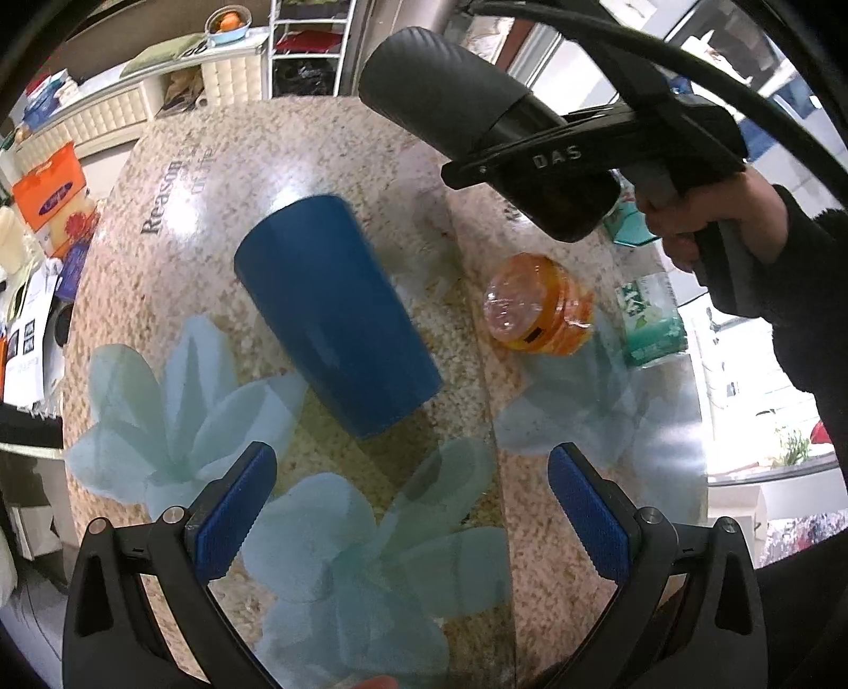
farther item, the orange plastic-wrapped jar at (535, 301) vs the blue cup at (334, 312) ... orange plastic-wrapped jar
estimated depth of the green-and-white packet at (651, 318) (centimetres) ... 22.2
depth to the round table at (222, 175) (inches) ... 8.0
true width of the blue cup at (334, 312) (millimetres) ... 60
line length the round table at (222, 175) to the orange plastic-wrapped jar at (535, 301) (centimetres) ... 25.6
